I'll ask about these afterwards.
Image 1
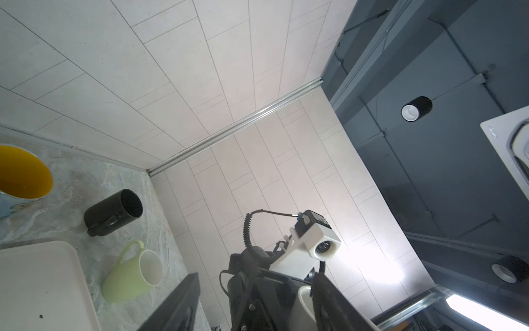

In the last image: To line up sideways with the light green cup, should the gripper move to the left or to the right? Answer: left
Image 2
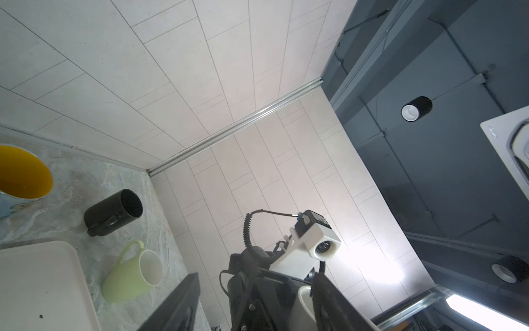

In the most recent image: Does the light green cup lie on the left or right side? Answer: left
